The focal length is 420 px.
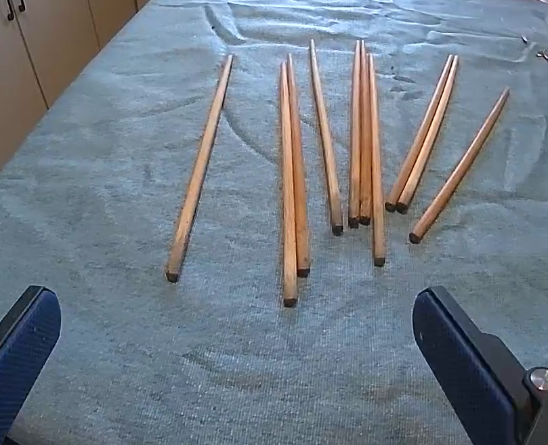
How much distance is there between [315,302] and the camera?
0.218 metres

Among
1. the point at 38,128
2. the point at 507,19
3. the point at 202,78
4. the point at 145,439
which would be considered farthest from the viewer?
the point at 507,19

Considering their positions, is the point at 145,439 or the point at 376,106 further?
the point at 376,106

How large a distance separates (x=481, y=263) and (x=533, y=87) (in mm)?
260

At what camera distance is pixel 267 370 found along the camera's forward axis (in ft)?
0.633

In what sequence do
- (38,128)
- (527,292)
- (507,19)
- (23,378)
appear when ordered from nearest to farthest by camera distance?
1. (23,378)
2. (527,292)
3. (38,128)
4. (507,19)

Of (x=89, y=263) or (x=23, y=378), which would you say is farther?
(x=89, y=263)

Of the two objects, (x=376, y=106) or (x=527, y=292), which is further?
(x=376, y=106)

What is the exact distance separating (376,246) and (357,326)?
5.1 centimetres

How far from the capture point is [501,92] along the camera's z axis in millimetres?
354

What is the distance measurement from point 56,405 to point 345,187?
21.6cm

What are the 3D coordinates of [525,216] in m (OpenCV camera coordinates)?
(0.178, 0.001, 0.257)

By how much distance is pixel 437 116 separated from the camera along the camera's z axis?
0.318 m

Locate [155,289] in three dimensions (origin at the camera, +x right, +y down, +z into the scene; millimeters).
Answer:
(-64, 38, 219)

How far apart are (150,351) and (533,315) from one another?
215 mm

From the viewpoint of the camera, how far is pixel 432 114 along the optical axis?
0.322 m

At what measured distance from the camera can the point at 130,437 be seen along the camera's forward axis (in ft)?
0.548

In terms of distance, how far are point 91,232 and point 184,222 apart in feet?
0.196

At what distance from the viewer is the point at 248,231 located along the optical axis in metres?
0.247

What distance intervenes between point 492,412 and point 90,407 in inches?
6.86

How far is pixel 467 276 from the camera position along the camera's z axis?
228 millimetres

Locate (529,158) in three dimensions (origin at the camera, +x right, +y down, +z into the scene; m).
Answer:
(0.213, -0.046, 0.295)

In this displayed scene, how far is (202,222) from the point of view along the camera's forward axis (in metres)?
0.250
